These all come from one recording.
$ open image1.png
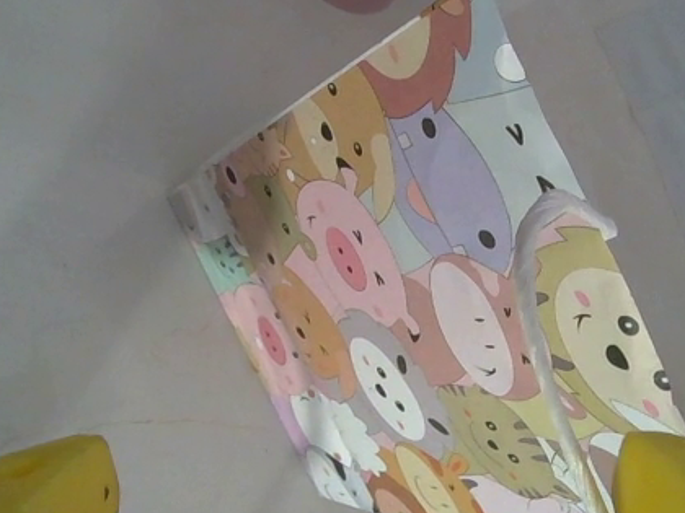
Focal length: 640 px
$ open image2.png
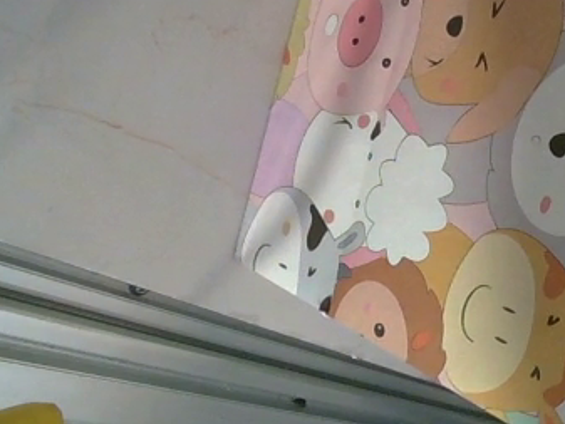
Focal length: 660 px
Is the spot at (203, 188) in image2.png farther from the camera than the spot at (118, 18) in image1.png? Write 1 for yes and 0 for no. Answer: 0
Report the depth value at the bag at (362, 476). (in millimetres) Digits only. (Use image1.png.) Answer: 341
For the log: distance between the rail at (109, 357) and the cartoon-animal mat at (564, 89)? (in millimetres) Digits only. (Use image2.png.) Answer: 205
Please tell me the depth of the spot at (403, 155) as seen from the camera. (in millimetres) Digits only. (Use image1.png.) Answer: 196
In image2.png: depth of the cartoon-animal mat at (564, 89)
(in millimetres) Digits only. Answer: 182
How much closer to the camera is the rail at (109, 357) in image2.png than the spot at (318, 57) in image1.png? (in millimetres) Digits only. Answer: 163
